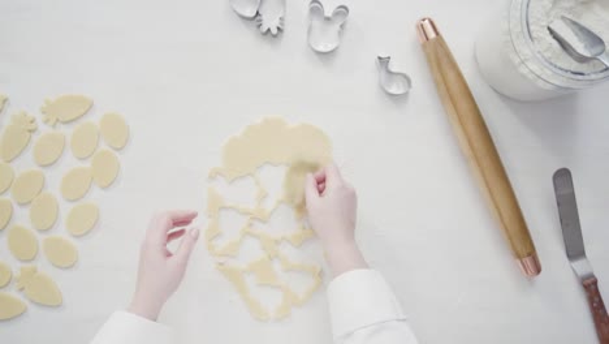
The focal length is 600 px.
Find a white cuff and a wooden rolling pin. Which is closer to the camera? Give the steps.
White cuff: at (361, 301), depth ~ 95.2 cm
Wooden rolling pin: at (479, 146), depth ~ 105.3 cm
Depths: 95.2 < 105.3
Closer to the camera: white cuff
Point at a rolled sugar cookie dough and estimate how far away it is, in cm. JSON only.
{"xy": [43, 211], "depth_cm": 103.6}
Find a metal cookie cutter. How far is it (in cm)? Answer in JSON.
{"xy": [392, 78], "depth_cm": 109.7}
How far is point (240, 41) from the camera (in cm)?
108.6
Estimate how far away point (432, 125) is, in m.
1.102
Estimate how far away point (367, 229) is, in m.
1.061
